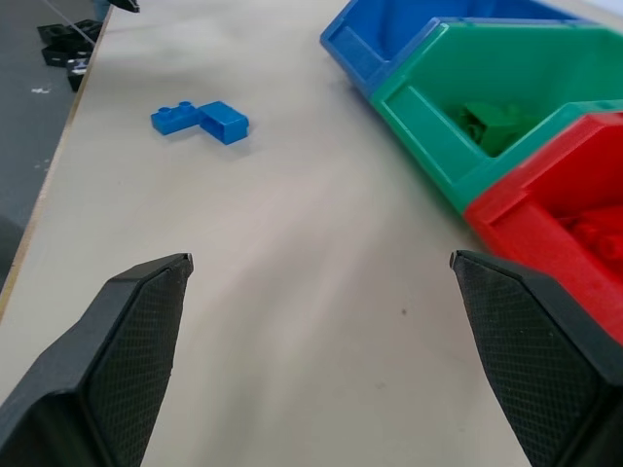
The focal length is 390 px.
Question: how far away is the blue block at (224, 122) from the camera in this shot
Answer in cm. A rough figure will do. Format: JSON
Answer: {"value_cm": 26}

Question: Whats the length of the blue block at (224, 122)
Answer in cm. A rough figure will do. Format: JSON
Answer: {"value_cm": 4}

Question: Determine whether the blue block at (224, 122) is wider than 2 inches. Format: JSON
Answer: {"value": false}

